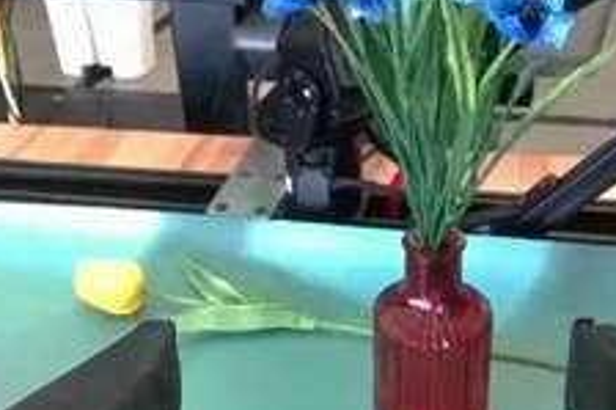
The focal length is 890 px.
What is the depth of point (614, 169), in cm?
57.2
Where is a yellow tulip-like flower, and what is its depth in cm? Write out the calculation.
Position in the image: (111, 279)
Endpoints: (75, 288), (147, 288)
Apparent span = 147 - 75 = 72 px
Real span: about 4.8 cm
Distance from the camera = focal length * real span / apparent span = 890 * 4.8 / 72 = 59.3 cm
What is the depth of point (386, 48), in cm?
37.9
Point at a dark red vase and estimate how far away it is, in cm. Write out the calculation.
Position in the image: (435, 315)
Endpoints: (375, 354), (488, 354)
Apparent span = 488 - 375 = 113 px
Real span: about 5.4 cm
Distance from the camera = focal length * real span / apparent span = 890 * 5.4 / 113 = 42.5 cm
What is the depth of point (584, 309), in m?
0.552
